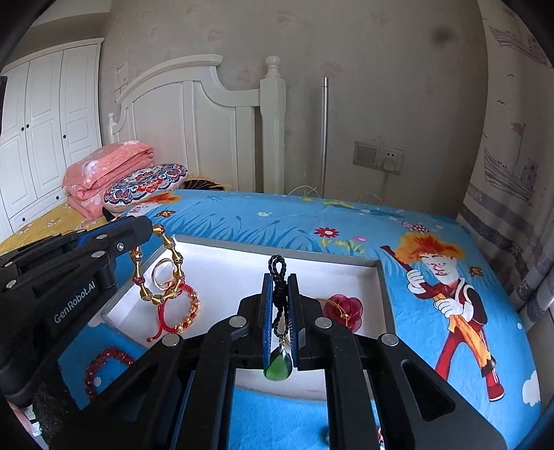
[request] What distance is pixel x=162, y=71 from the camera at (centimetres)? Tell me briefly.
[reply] The depth is 76.7 cm.
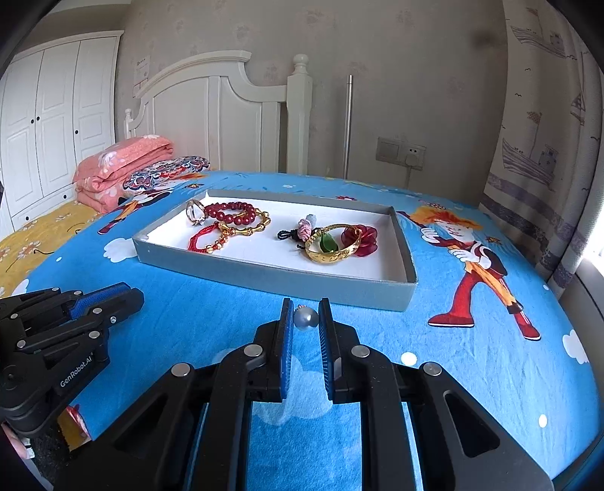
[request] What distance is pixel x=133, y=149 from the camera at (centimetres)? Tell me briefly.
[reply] The depth is 87.9 cm.
